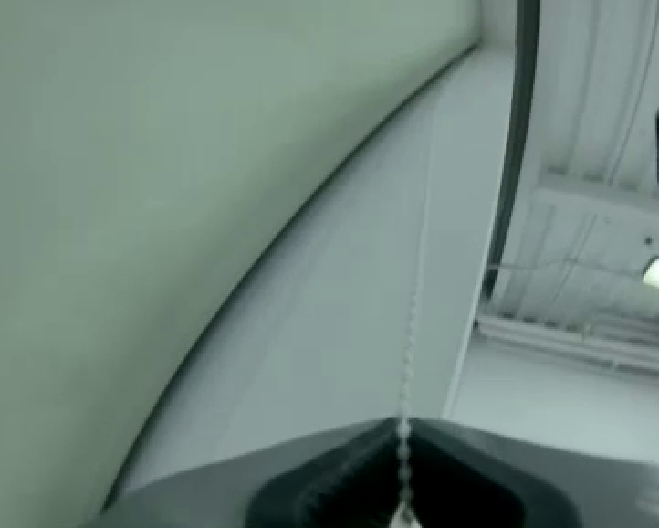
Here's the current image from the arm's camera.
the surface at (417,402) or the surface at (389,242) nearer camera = the surface at (417,402)
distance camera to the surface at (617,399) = 1.35 m
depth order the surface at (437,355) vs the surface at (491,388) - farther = the surface at (491,388)
